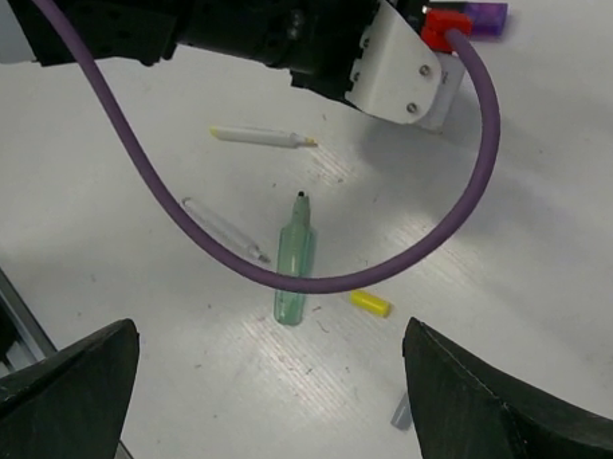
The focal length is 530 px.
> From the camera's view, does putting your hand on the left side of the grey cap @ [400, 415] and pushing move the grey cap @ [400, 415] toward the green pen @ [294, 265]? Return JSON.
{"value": "no"}
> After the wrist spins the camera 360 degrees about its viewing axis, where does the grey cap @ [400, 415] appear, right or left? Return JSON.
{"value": "right"}
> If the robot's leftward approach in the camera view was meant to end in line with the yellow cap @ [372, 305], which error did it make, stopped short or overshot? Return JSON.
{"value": "overshot"}
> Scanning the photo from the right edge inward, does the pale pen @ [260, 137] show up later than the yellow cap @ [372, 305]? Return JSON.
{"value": "yes"}
